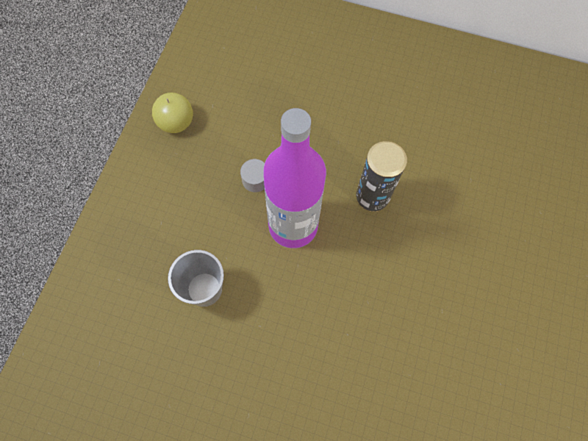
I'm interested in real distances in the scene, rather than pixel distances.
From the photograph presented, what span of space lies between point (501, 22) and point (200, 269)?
2.184 ft

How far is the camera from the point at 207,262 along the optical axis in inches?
28.73

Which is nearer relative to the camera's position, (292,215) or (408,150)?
(292,215)

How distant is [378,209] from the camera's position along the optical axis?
0.801 meters

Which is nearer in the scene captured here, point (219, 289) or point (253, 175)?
point (219, 289)

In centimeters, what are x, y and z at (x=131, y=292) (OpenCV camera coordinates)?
(-23.9, 10.6, 76.1)

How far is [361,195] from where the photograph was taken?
2.549 feet

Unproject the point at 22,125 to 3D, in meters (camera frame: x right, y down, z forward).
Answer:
(-0.947, -0.332, 1.809)

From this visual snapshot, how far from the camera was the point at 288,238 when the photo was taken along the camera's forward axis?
2.449 ft

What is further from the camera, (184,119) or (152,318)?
(184,119)

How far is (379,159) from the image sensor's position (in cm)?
69.2

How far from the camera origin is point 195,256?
2.341ft

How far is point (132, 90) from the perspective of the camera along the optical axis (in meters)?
1.863

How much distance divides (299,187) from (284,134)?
0.091 metres

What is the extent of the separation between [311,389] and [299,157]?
339 mm

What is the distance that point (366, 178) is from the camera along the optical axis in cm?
72.6

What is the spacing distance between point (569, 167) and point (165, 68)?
696mm

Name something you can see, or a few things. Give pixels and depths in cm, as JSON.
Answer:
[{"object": "bottle", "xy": [294, 183], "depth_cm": 59.4}, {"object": "can", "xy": [381, 176], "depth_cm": 69.0}]
